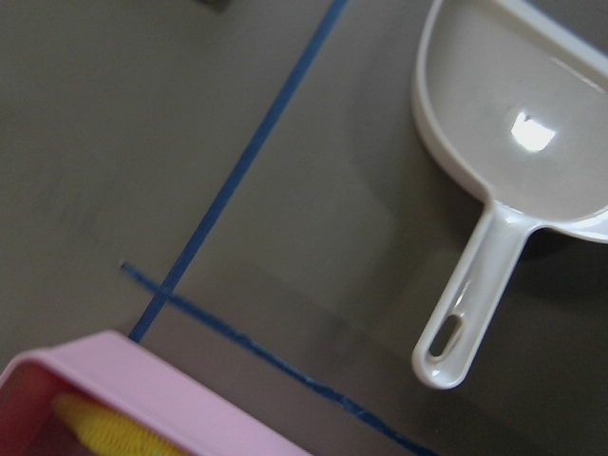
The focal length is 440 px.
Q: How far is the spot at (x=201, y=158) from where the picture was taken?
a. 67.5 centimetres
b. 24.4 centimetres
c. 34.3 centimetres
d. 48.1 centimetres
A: c. 34.3 centimetres
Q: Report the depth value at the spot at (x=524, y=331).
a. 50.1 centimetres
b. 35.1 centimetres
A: b. 35.1 centimetres
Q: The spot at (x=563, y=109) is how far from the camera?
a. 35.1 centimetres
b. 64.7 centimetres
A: a. 35.1 centimetres
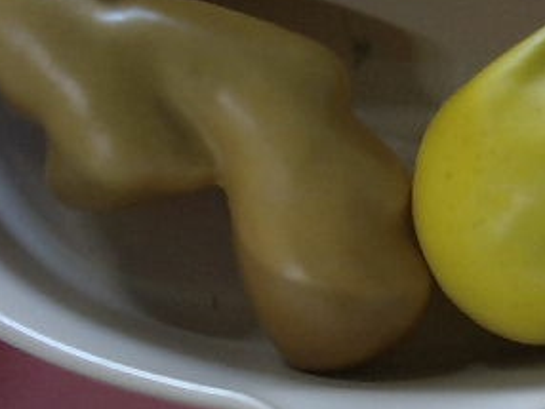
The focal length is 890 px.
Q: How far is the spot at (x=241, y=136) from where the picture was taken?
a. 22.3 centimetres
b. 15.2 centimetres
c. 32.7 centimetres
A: b. 15.2 centimetres
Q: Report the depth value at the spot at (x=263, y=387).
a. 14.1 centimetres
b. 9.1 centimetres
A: a. 14.1 centimetres
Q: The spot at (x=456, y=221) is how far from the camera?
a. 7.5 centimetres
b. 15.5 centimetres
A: b. 15.5 centimetres
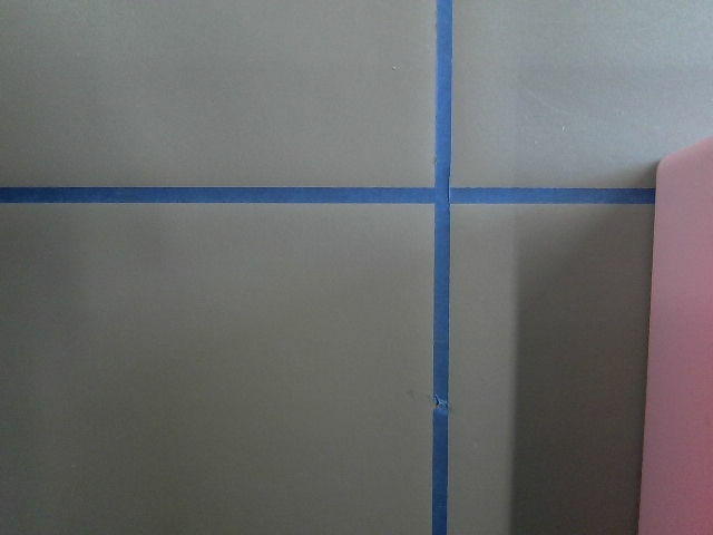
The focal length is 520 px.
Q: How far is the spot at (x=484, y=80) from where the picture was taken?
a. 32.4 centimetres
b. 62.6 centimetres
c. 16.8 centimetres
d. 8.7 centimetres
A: a. 32.4 centimetres
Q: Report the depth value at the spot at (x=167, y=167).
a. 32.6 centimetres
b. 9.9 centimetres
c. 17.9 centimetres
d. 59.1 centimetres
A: a. 32.6 centimetres
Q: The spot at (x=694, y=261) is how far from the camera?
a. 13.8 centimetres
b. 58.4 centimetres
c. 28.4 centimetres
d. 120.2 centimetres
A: c. 28.4 centimetres
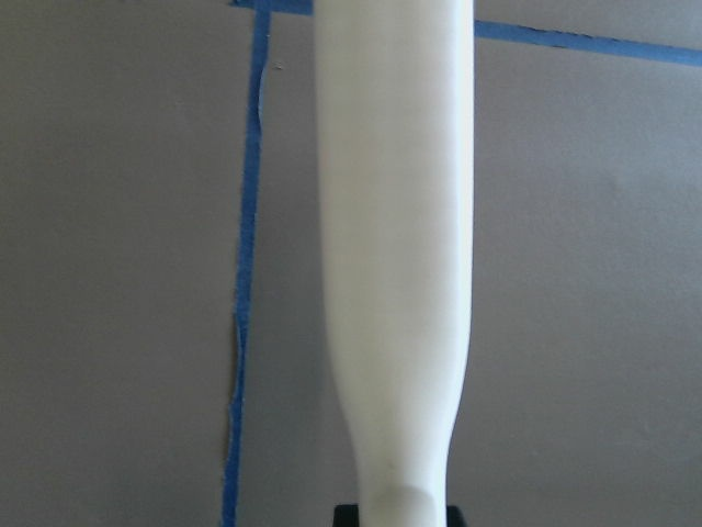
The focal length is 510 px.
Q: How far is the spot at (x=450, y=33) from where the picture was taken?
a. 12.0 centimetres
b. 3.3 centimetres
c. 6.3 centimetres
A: a. 12.0 centimetres
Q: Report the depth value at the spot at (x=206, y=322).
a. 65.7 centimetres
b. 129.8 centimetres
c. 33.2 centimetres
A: c. 33.2 centimetres
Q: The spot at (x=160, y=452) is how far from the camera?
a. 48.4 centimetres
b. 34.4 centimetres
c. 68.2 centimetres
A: b. 34.4 centimetres
